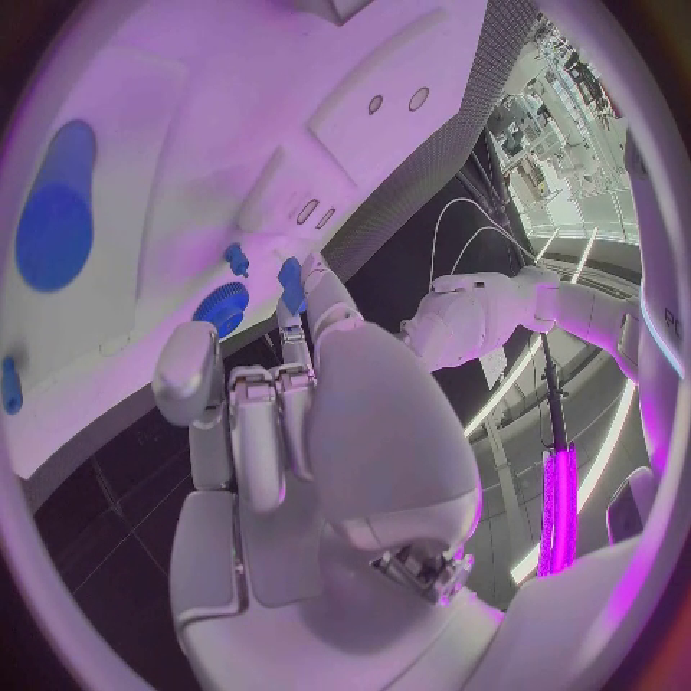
Operator: how far is it pixel (x=446, y=373) to the gear at (x=219, y=305)
Measure in inches. Round it. Answer in JSON.
Robot: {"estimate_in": 45}
Operator: So how far is pixel (x=337, y=202) from pixel (x=277, y=199) (inches)? Round it. Answer in JSON.
Robot: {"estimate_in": 3}
Operator: Can you tell how far pixel (x=376, y=218) is from the camera (inches)? Round it. Answer in JSON.
Robot: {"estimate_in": 13}
